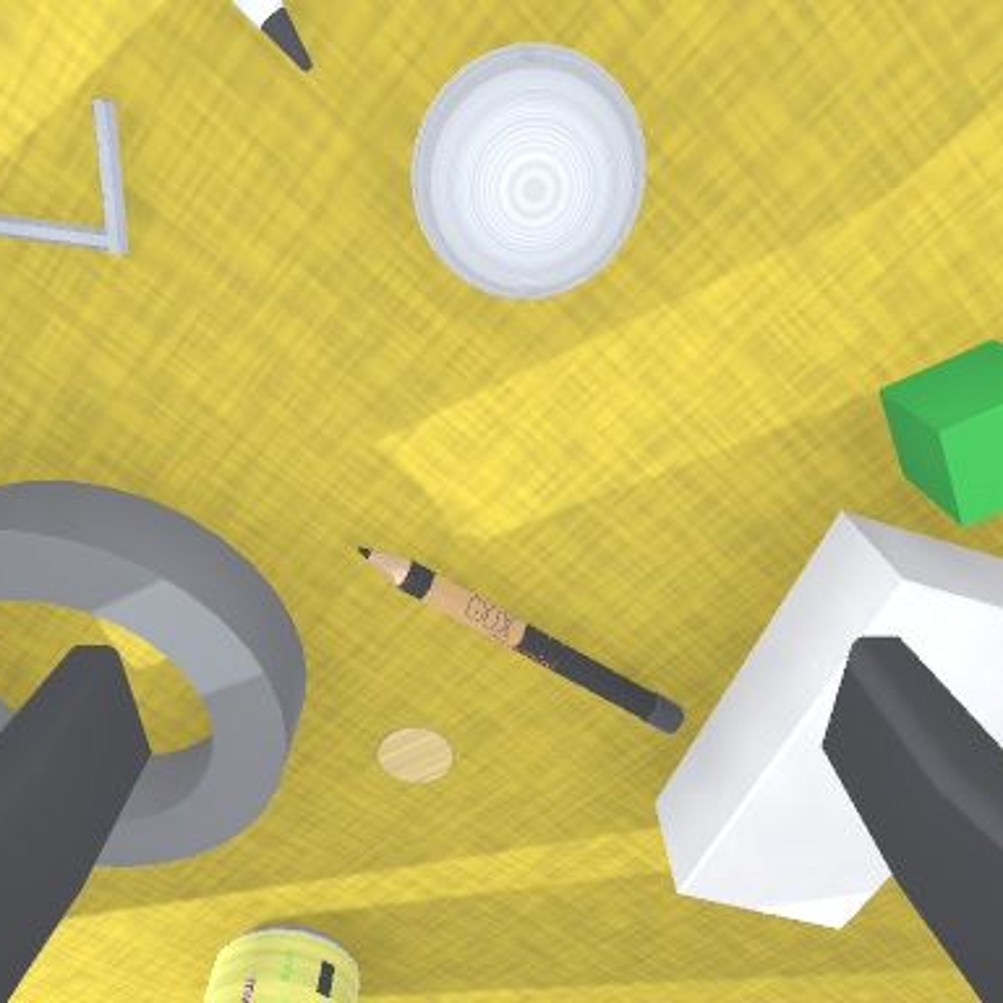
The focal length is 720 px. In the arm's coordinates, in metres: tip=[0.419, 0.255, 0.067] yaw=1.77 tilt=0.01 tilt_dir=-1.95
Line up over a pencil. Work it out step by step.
Pencil: pixel (526, 641)
Where the gripper would land: (483, 476)
Error right in the image ~ 0.011 m
Error up in the image ~ -0.043 m
Image right, in the arm's axes = (cos(yaw), sin(yaw)) = (cos(1.77), sin(1.77)) = (-0.198, 0.980)
Image up, in the arm's axes = (-sin(yaw), cos(yaw)) = (-0.980, -0.198)
Move = error right * image right + error up * image up = 0.011 * (-0.198, 0.980) + (-0.043) * (-0.980, -0.198) = (0.040, 0.019) m
Goal = tip + move = (0.419, 0.255) + (0.040, 0.019) = (0.459, 0.274) m
Distance to move = sqrt(0.040**2 + 0.019**2) = 0.044 m
Lined up before moving (within 0.02 m)? 0.044 >= 0.02, so no
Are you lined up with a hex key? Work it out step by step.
Hex key: pixel (3, 223)
Where the gripper would land: (483, 476)
Error right in the image ~ -0.096 m
Error up in the image ~ 0.060 m
Image right, in the arm's axes = (cos(yaw), sin(yaw)) = (cos(1.77), sin(1.77)) = (-0.198, 0.980)
Image up, in the arm's axes = (-sin(yaw), cos(yaw)) = (-0.980, -0.198)
Move = error right * image right + error up * image up = -0.096 * (-0.198, 0.980) + 0.060 * (-0.980, -0.198) = (-0.040, -0.106) m
Goal = tip + move = (0.419, 0.255) + (-0.040, -0.106) = (0.379, 0.149) m
Distance to move = sqrt((-0.040)**2 + (-0.106)**2) = 0.113 m
Lined up (within 0.02 m)? 0.113 >= 0.02, so no
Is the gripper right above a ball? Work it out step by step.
Ball: pixel (528, 171)
Where the gripper would land: (483, 476)
Error right in the image ~ 0.007 m
Error up in the image ~ 0.070 m
Image right, in the arm's axes = (cos(yaw), sin(yaw)) = (cos(1.77), sin(1.77)) = (-0.198, 0.980)
Image up, in the arm's axes = (-sin(yaw), cos(yaw)) = (-0.980, -0.198)
Move = error right * image right + error up * image up = 0.007 * (-0.198, 0.980) + 0.070 * (-0.980, -0.198) = (-0.070, -0.007) m
Goal = tip + move = (0.419, 0.255) + (-0.070, -0.007) = (0.349, 0.248) m
Distance to move = sqrt((-0.070)**2 + (-0.007)**2) = 0.070 m
Lined up (within 0.02 m)? 0.070 >= 0.02, so no
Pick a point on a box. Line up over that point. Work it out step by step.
Box: pixel (766, 730)
Where the gripper would land: (483, 476)
Error right in the image ~ 0.070 m
Error up in the image ~ -0.060 m
Image right, in the arm's axes = (cos(yaw), sin(yaw)) = (cos(1.77), sin(1.77)) = (-0.198, 0.980)
Image up, in the arm's axes = (-sin(yaw), cos(yaw)) = (-0.980, -0.198)
Move = error right * image right + error up * image up = 0.070 * (-0.198, 0.980) + (-0.060) * (-0.980, -0.198) = (0.045, 0.080) m
Goal = tip + move = (0.419, 0.255) + (0.045, 0.080) = (0.464, 0.335) m
Distance to move = sqrt(0.045**2 + 0.080**2) = 0.092 m
Lined up before moving (within 0.02 m)? 0.092 >= 0.02, so no
